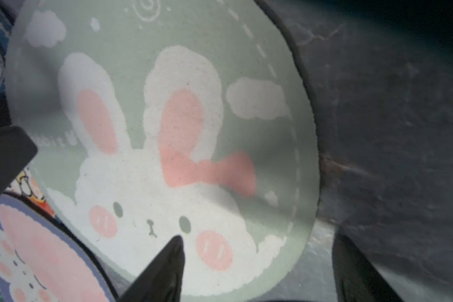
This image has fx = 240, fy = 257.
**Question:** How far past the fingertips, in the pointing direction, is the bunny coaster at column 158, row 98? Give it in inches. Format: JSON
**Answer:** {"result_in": 1.4}

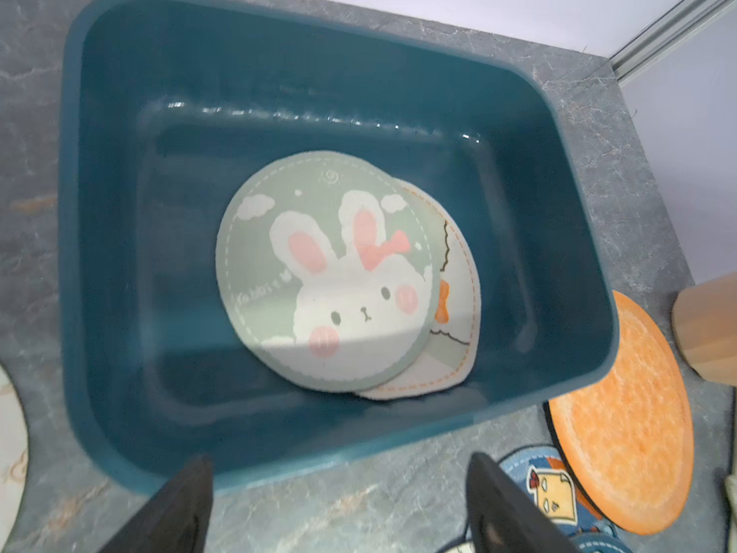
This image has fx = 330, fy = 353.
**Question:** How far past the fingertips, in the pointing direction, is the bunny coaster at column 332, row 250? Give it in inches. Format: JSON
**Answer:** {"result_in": 7.0}

